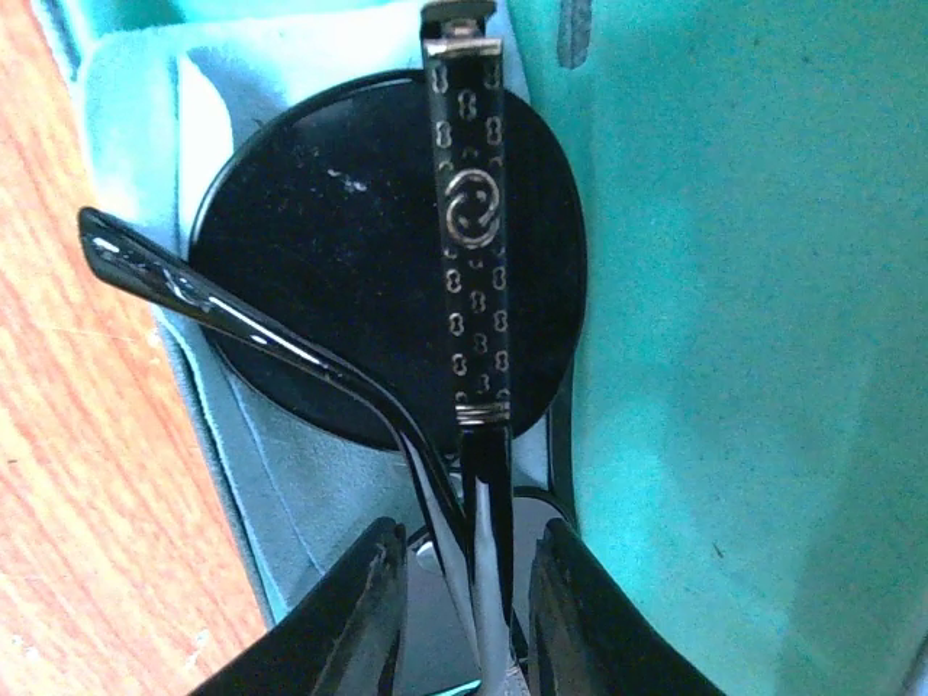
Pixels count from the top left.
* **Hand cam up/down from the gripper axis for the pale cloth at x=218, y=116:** up
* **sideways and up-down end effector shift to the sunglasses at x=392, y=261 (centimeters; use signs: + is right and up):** -1, 5
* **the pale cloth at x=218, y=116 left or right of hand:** left
